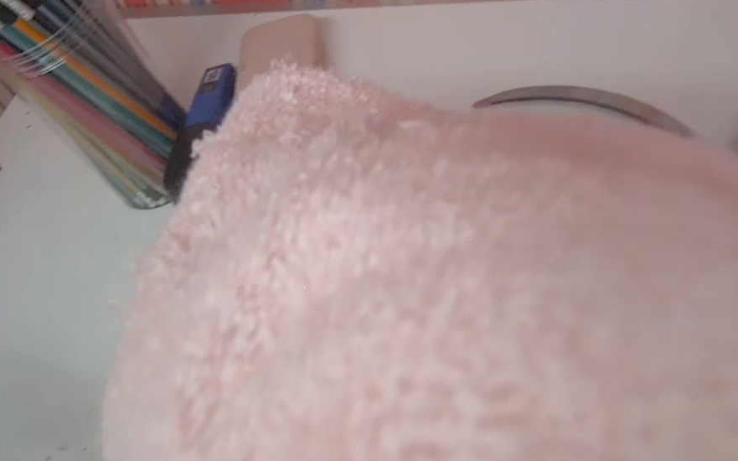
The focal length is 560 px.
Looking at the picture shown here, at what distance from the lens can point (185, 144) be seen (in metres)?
0.392

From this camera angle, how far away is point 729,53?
0.380 m

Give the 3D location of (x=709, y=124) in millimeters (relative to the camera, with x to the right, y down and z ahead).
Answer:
(212, -62, 357)

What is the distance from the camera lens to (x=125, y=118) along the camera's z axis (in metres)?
0.387

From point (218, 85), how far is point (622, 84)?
0.973ft

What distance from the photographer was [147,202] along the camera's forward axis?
441mm

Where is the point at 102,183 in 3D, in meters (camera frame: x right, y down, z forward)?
(-0.232, -0.038, 0.481)

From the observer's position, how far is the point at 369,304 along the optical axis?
52 mm

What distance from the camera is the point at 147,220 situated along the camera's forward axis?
0.445 m

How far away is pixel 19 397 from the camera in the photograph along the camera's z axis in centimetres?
39.1

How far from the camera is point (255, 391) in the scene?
5.5cm

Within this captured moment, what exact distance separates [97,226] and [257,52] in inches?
7.36

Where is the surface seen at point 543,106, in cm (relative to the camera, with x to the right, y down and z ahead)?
(12.1, -8.1, 39.9)

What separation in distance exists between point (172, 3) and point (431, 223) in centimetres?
65.1

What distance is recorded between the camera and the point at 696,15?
404 mm

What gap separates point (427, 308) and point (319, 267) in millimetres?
12
